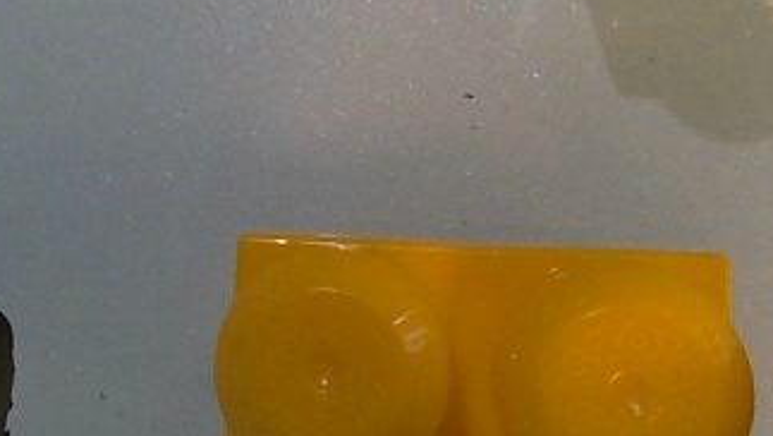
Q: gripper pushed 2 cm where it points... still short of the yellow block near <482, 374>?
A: no
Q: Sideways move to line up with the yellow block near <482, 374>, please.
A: right by 1.1 cm
